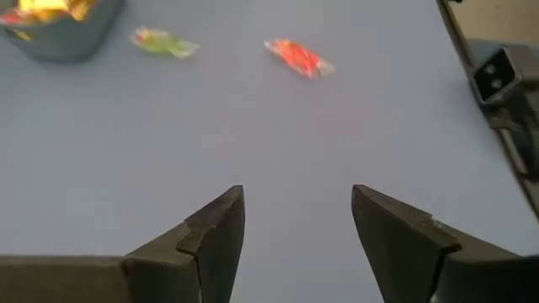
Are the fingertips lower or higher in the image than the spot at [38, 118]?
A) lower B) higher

A

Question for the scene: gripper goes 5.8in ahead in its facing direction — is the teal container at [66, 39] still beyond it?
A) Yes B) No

A

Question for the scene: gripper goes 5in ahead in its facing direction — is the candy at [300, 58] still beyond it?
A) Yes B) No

A

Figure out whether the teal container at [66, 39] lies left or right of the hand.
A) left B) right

A

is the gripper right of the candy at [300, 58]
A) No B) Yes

A

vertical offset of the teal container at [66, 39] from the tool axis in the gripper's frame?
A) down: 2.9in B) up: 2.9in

B

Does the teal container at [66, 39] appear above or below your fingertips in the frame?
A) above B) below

A

